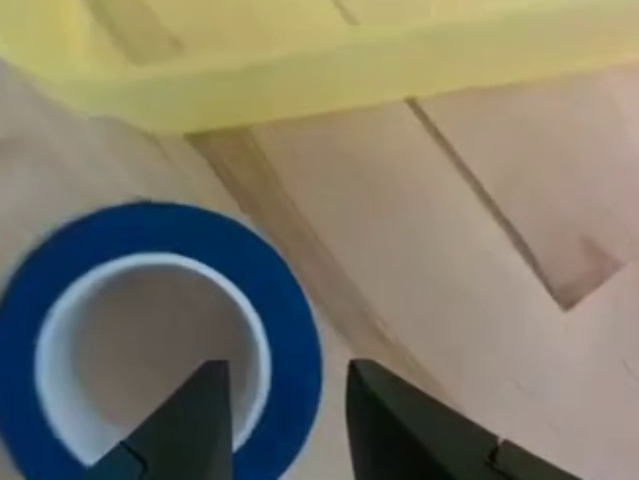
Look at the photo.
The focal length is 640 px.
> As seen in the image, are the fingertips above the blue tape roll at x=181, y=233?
no
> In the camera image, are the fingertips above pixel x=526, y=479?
yes
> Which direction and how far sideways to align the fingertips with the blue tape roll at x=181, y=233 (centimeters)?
left 2.2
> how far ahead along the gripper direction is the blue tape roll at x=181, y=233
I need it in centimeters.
2.0
